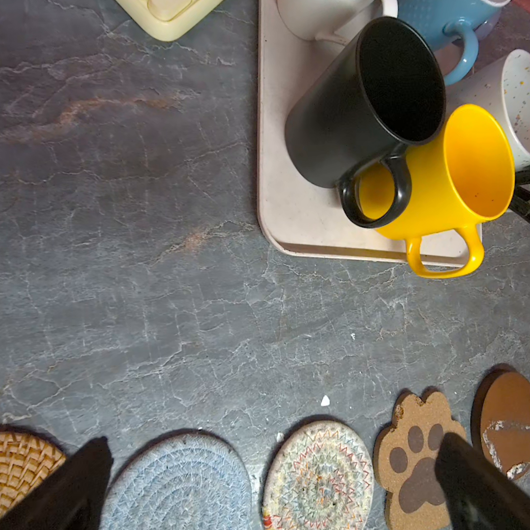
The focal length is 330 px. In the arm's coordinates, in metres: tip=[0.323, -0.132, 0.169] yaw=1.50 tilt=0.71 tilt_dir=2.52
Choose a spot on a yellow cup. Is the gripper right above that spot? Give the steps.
Yellow cup: pixel (448, 187)
Spot straight below the gripper: (177, 367)
Error right in the picture ≈ 0.162 m
Error up in the picture ≈ 0.116 m
Picture right, in the arm's axes = (cos(yaw), sin(yaw)) = (cos(1.50), sin(1.50)) = (0.071, 0.997)
Picture up, in the arm's axes = (-sin(yaw), cos(yaw)) = (-0.997, 0.071)
Move = error right * picture right + error up * picture up = 0.162 * (0.071, 0.997) + 0.116 * (-0.997, 0.071) = (-0.104, 0.170) m
New position = tip + move = (0.323, -0.132) + (-0.104, 0.170) = (0.219, 0.038) m
Length of the move = sqrt((-0.104)^2 + 0.170^2) = 0.199 m
Lined up (within 0.02 m)? 0.199 >= 0.02, so no
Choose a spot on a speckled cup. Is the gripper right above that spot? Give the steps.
Speckled cup: pixel (521, 101)
Spot straight below the gripper: (177, 367)
Error right in the picture ≈ 0.293 m
Error up in the picture ≈ 0.217 m
Picture right, in the arm's axes = (cos(yaw), sin(yaw)) = (cos(1.50), sin(1.50)) = (0.071, 0.997)
Picture up, in the arm's axes = (-sin(yaw), cos(yaw)) = (-0.997, 0.071)
Move = error right * picture right + error up * picture up = 0.293 * (0.071, 0.997) + 0.217 * (-0.997, 0.071) = (-0.196, 0.308) m
New position = tip + move = (0.323, -0.132) + (-0.196, 0.308) = (0.127, 0.176) m
Length of the move = sqrt((-0.196)^2 + 0.308^2) = 0.365 m
Lined up (within 0.02 m)? 0.365 >= 0.02, so no
